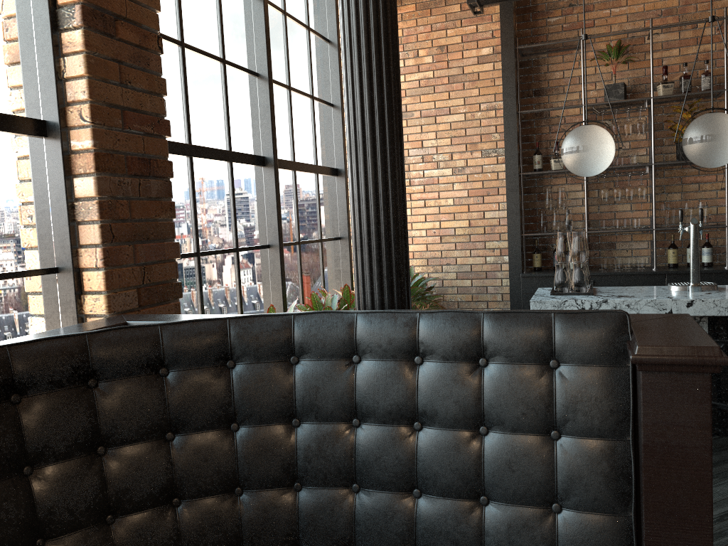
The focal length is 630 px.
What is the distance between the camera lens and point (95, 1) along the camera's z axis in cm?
238

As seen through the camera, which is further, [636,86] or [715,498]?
[636,86]

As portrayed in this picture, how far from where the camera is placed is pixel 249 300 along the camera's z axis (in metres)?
3.81

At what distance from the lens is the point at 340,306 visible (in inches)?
157

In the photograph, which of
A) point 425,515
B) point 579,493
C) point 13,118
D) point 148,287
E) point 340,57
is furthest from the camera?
point 340,57

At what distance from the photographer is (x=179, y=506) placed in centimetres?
169

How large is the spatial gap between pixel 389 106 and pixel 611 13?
4.71 meters

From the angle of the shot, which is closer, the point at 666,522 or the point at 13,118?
the point at 666,522

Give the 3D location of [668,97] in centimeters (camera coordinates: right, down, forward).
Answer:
(269, -155, 557)

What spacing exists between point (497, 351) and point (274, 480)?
704mm

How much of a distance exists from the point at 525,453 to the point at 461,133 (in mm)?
4820

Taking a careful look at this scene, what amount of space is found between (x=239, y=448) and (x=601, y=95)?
5.37m

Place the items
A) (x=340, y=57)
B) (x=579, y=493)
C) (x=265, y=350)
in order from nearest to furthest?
1. (x=579, y=493)
2. (x=265, y=350)
3. (x=340, y=57)

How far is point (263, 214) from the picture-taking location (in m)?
3.99

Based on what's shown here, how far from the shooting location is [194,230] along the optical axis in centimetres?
328

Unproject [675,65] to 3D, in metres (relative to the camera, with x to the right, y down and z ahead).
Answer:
(2.82, -1.88, 5.71)

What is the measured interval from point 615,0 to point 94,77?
513 centimetres

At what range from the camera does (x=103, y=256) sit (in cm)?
239

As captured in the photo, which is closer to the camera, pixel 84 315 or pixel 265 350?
pixel 265 350

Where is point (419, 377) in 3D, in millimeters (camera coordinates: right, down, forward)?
(149, 280, 1686)

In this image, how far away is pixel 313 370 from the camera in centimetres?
177

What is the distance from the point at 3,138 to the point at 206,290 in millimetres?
1351

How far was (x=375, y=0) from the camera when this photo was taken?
210 cm
